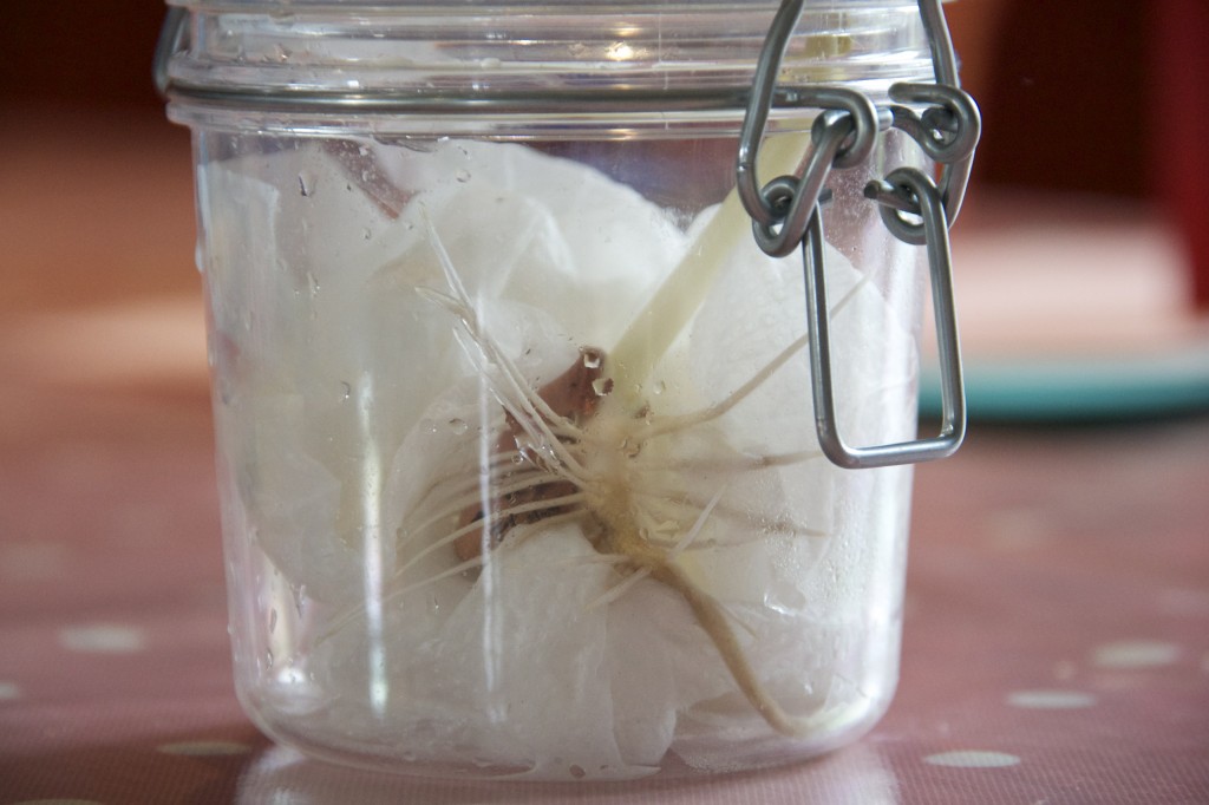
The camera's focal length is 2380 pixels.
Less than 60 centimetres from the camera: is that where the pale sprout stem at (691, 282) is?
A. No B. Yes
B

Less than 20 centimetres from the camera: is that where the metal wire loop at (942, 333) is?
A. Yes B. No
B

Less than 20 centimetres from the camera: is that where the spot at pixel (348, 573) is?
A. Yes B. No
B

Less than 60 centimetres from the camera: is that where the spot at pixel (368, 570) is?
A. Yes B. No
A

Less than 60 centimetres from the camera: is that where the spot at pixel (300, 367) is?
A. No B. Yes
B

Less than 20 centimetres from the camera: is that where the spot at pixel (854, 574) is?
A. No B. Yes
A

